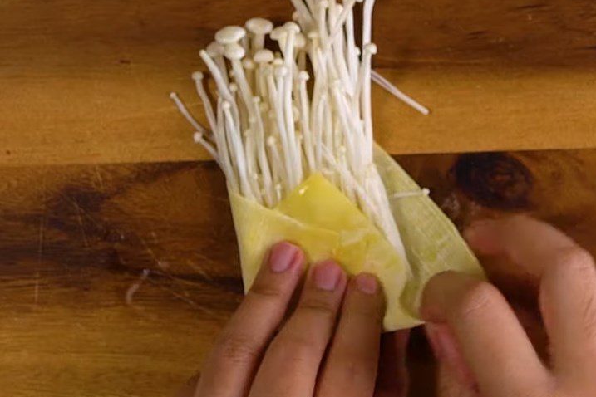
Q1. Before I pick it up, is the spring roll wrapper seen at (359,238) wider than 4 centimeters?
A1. Yes.

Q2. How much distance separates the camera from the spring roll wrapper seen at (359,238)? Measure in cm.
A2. About 39.2 centimeters.

